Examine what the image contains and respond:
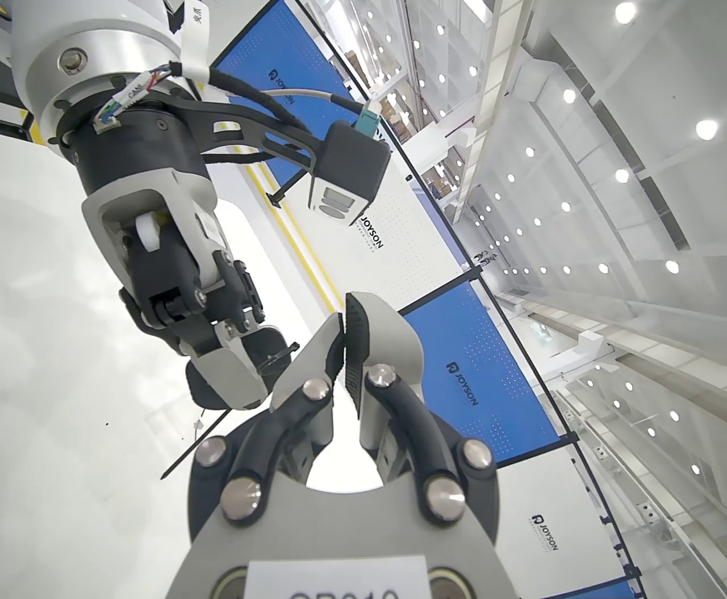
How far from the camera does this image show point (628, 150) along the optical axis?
273.5 cm

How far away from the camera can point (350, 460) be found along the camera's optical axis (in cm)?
52.7

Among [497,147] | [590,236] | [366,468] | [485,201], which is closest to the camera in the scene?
[366,468]

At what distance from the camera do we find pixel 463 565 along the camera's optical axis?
51 millimetres

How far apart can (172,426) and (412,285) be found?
1.349m

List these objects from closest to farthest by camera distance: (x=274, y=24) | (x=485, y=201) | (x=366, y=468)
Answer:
(x=366, y=468), (x=274, y=24), (x=485, y=201)

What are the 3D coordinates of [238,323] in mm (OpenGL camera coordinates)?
(-68, -21, -158)

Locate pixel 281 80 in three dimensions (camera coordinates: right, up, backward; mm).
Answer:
(-438, 1169, -1560)

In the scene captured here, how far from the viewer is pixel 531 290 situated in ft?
18.029

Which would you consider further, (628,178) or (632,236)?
(632,236)

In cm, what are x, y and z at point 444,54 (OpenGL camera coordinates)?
(115.9, 315.4, -369.5)

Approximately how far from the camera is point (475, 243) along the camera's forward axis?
536.3cm

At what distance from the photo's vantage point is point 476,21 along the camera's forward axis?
2.937 meters

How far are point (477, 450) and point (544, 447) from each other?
91.22 inches

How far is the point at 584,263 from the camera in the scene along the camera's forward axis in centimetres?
407.2

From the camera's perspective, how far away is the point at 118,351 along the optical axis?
11.47 inches

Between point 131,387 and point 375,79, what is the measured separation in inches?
210.22

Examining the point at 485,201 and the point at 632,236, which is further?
the point at 485,201

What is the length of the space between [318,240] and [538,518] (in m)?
2.528

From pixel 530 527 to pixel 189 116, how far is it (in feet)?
9.722

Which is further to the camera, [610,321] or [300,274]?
[610,321]

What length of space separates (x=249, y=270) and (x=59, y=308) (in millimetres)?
314

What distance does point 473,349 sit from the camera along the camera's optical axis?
1612 mm
